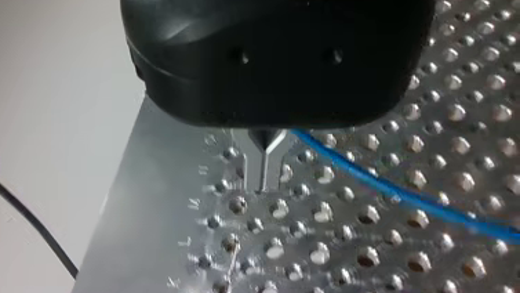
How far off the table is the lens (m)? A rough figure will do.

~0.18 m.

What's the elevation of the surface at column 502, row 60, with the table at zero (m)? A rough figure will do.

~0.00 m.

